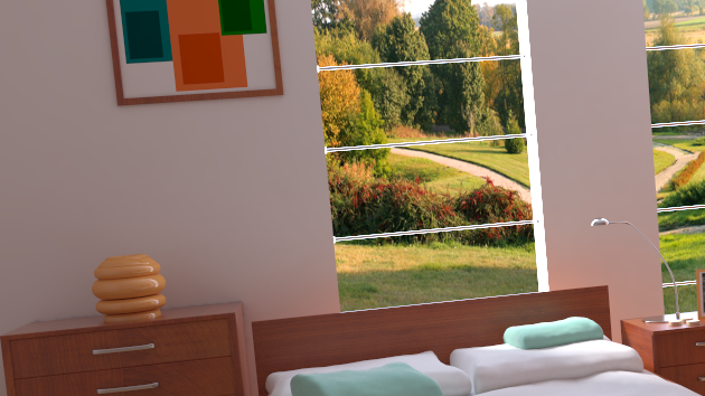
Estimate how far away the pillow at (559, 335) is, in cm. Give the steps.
Endpoints: (504, 341), (599, 326)
Actual size ≈ 37.0 cm
Apparent size = √((599 - 504)² + (341 - 326)²) = 96 px
Focal length ≈ 990 px
Distance from the camera = focal length × actual size / apparent size = 990 × 37.0 / 96 = 381.6 cm
